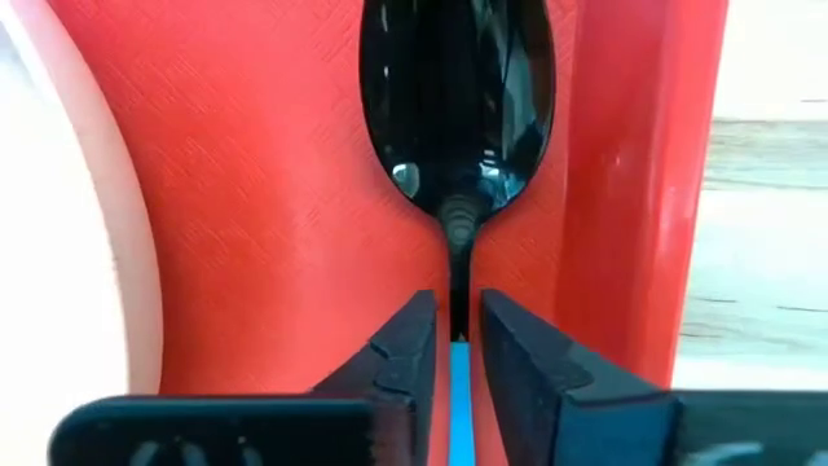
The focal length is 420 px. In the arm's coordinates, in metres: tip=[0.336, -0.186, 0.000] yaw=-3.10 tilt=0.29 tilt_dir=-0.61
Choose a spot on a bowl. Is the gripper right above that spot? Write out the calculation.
Bowl: at (58, 233)
Going straight down, the gripper lands at: (462, 305)
Offset right in the image ~ -0.120 m
Offset up in the image ~ 0.016 m
Image right, in the arm's axes = (cos(yaw), sin(yaw)) = (cos(-3.10), sin(-3.10)) = (-0.999, -0.042)
Image up, in the arm's axes = (-sin(yaw), cos(yaw)) = (0.042, -0.999)
Move = offset right * image right + offset up * image up = -0.120 * (-0.999, -0.042) + 0.016 * (0.042, -0.999) = (0.121, -0.011) m
Target = tip + move = (0.336, -0.186) + (0.121, -0.011) = (0.457, -0.197) m
Length of the move = sqrt(0.121**2 + (-0.011)**2) = 0.121 m
Lined up (within 0.02 m)? 0.121 >= 0.02, so no
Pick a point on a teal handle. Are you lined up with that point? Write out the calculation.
Teal handle: at (459, 356)
Going straight down, the gripper lands at: (462, 305)
Offset right in the image ~ 0.000 m
Offset up in the image ~ -0.014 m
Image right, in the arm's axes = (cos(yaw), sin(yaw)) = (cos(-3.10), sin(-3.10)) = (-0.999, -0.042)
Image up, in the arm's axes = (-sin(yaw), cos(yaw)) = (0.042, -0.999)
Move = offset right * image right + offset up * image up = 0.000 * (-0.999, -0.042) + (-0.014) * (0.042, -0.999) = (-0.001, 0.014) m
Target = tip + move = (0.336, -0.186) + (-0.001, 0.014) = (0.335, -0.172) m
Length of the move = sqrt((-0.001)**2 + 0.014**2) = 0.014 m
Lined up (within 0.02 m)? 0.014 < 0.02, so yes
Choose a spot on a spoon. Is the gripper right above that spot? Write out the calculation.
Spoon: at (456, 91)
Going straight down, the gripper lands at: (462, 305)
Offset right in the image ~ -0.001 m
Offset up in the image ~ 0.052 m
Image right, in the arm's axes = (cos(yaw), sin(yaw)) = (cos(-3.10), sin(-3.10)) = (-0.999, -0.042)
Image up, in the arm's axes = (-sin(yaw), cos(yaw)) = (0.042, -0.999)
Move = offset right * image right + offset up * image up = -0.001 * (-0.999, -0.042) + 0.052 * (0.042, -0.999) = (0.003, -0.052) m
Target = tip + move = (0.336, -0.186) + (0.003, -0.052) = (0.339, -0.238) m
Length of the move = sqrt(0.003**2 + (-0.052)**2) = 0.052 m
Lined up (within 0.02 m)? 0.052 >= 0.02, so no
